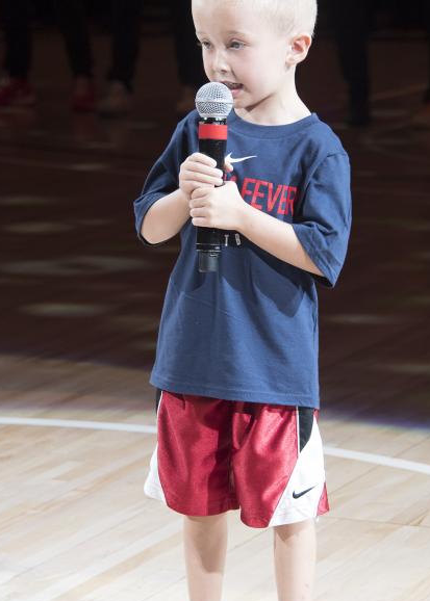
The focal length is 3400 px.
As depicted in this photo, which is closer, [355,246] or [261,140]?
[261,140]

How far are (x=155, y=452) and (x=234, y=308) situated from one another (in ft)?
0.99

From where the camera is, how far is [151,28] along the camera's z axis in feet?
86.3

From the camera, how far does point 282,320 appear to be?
4509 millimetres

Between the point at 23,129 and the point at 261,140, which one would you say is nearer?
the point at 261,140

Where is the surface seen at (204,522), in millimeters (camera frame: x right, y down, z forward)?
(-14, 307, 4697)

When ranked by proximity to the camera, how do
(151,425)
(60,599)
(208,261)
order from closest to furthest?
(208,261), (60,599), (151,425)

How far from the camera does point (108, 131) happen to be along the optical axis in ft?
51.6

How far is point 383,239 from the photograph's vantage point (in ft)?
36.6

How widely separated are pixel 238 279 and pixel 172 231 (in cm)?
12

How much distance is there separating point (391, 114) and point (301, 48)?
12.2 m

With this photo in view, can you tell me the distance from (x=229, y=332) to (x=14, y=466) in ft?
7.43

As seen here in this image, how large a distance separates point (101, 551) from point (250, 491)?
4.17 ft

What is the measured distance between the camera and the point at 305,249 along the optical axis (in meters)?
4.37

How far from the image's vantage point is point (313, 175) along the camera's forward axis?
4416mm

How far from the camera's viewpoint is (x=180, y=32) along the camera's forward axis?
15845 mm

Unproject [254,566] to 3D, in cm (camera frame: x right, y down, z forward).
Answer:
(7, 44, 563)

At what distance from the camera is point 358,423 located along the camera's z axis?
7.26 m

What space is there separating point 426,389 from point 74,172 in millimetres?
6056

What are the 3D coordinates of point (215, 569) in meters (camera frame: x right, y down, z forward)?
(0.00, 0.38, 4.74)

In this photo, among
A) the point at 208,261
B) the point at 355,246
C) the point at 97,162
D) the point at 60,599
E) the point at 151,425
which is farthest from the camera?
the point at 97,162

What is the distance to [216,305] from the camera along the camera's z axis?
449 centimetres

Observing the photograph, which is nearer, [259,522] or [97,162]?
[259,522]
